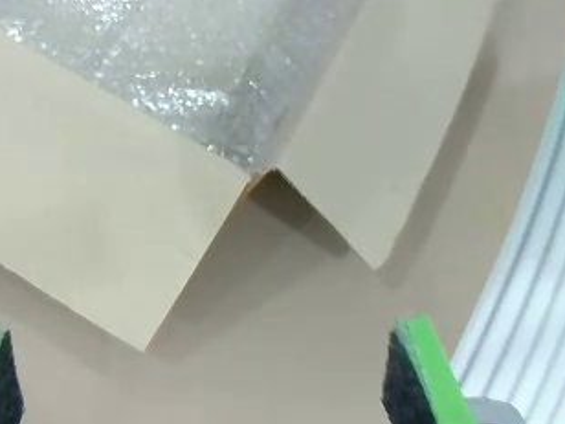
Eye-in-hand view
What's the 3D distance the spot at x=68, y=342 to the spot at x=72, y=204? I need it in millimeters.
Estimated: 101 millimeters.
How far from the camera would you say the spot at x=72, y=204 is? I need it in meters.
About 0.358 meters.
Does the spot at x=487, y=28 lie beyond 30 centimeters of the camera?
yes
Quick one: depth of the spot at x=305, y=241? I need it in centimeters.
Estimated at 45.1 centimeters.
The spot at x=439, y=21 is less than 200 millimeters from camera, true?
no
